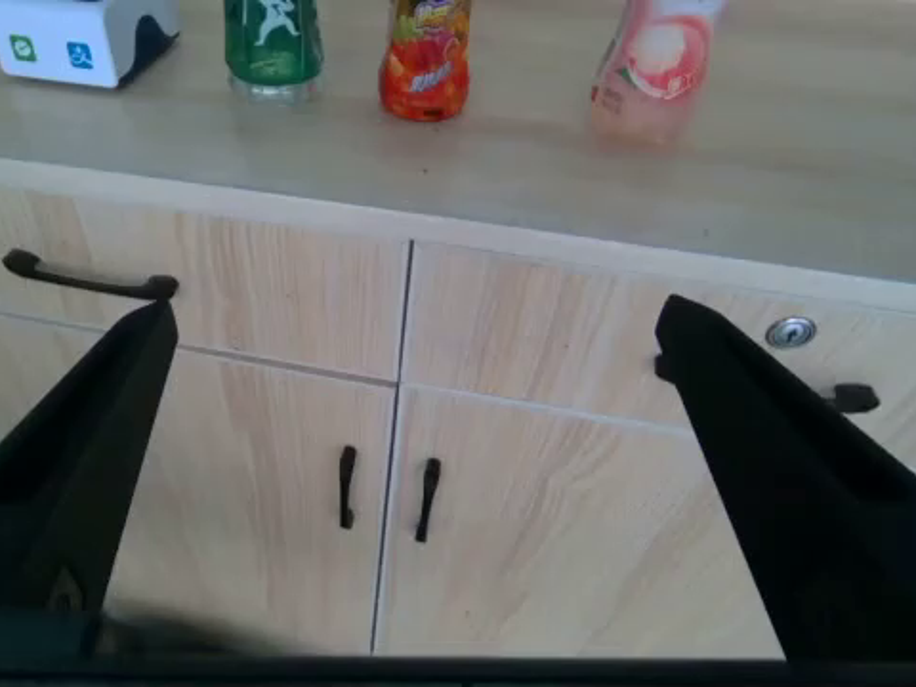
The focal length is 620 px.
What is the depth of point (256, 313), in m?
0.395
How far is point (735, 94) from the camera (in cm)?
45.1
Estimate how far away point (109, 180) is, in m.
0.374
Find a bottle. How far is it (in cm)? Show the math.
Position in the image: (426, 73)
Opposite edges: (384, 59), (466, 61)
Apparent size = √((466 − 384)² + (61 − 59)²) = 82 px
Physical size ≈ 5.1 cm
Distance from the camera = focal length × physical size ÷ apparent size = 620 × 5.1 ÷ 82 = 38.6 cm
